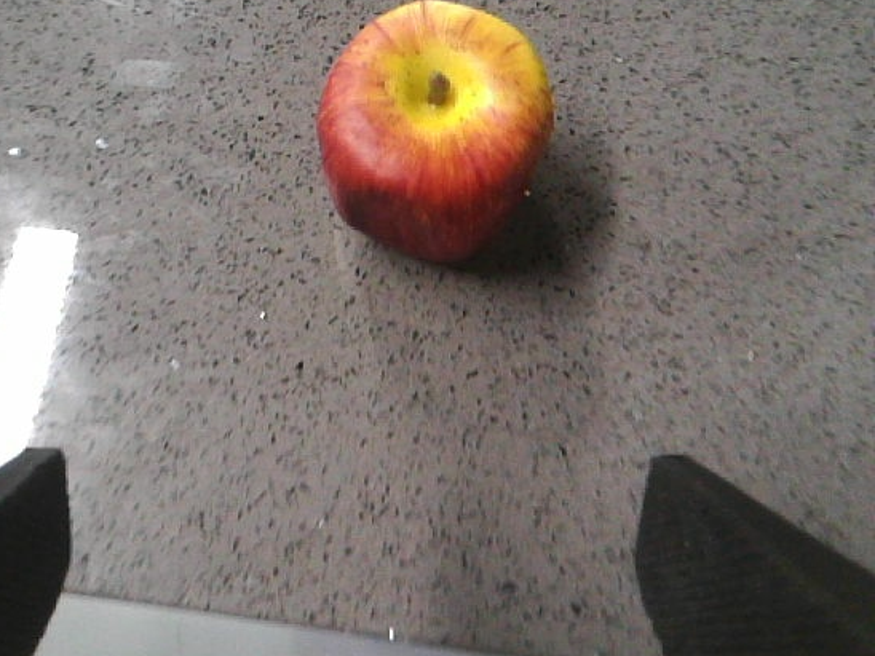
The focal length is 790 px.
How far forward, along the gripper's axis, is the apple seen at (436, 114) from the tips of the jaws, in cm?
12.0 centimeters
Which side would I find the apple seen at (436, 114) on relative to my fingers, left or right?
Right
